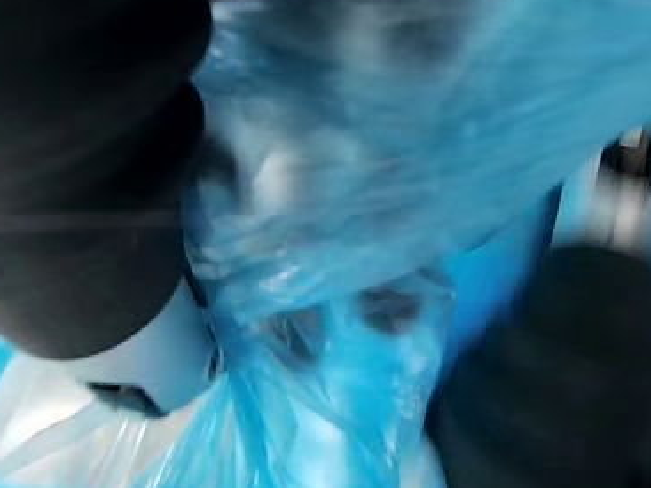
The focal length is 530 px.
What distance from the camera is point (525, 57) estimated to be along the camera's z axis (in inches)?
3.11

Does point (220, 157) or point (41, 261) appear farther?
point (220, 157)

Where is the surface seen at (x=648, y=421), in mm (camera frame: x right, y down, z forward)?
(56, 31, 102)

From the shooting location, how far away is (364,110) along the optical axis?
0.074 m

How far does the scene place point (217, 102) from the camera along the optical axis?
74 millimetres

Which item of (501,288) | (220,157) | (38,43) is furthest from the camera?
(501,288)

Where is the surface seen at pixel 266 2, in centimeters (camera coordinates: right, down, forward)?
(-0.8, -3.4, 7.3)

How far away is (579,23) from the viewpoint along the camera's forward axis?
82 millimetres

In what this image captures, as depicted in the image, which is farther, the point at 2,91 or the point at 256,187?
the point at 256,187

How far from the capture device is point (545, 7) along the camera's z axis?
3.10 inches

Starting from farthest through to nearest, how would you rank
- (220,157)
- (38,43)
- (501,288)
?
(501,288), (220,157), (38,43)

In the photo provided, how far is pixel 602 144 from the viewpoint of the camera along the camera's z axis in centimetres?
9.9

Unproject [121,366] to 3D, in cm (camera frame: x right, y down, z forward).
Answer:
(-2.6, 1.5, 6.6)

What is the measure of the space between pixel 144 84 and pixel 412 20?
4.4cm

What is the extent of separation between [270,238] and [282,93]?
0.067ft

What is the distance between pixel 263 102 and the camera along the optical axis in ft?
0.242

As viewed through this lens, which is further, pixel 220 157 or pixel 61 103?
pixel 220 157

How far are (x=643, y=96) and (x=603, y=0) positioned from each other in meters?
0.021

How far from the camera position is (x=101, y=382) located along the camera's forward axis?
69mm

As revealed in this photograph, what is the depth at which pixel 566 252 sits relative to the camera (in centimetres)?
8.9

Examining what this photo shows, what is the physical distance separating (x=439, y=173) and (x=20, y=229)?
0.056 m
